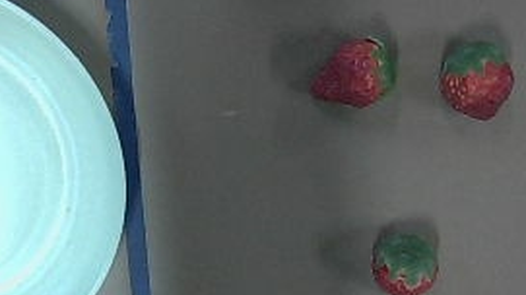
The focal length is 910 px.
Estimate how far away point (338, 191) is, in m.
0.450
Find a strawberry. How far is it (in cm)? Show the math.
Pixel: (478, 78)
Edges: (477, 41), (477, 117)
Apparent size = 117 − 41 = 76 px
True size ≈ 3.4 cm
Depth = focal length × true size / apparent size = 910 × 3.4 / 76 = 40.7 cm
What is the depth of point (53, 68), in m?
0.412
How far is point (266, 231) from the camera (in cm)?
45.5
